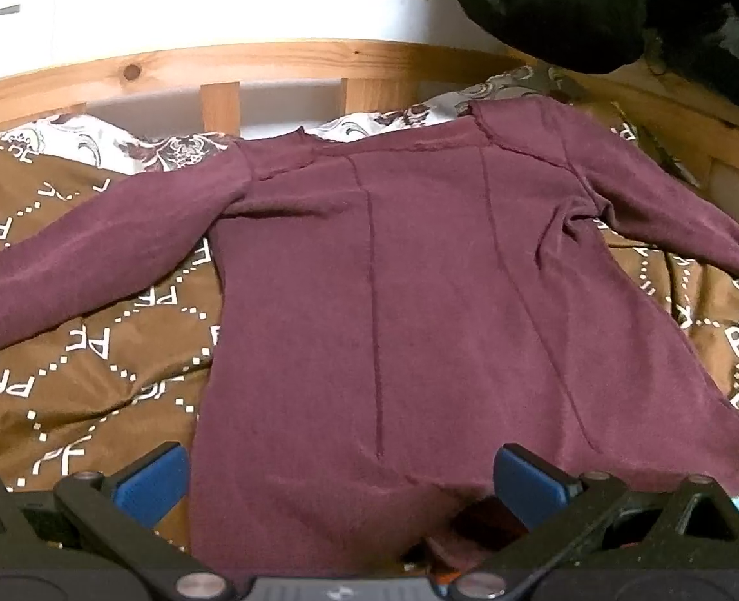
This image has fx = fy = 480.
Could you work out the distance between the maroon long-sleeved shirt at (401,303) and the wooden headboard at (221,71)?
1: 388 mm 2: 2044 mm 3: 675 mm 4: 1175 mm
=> 1
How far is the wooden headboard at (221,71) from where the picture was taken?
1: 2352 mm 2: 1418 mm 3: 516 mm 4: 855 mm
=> 3
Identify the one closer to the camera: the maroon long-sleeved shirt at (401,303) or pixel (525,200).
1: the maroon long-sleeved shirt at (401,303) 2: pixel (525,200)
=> 1
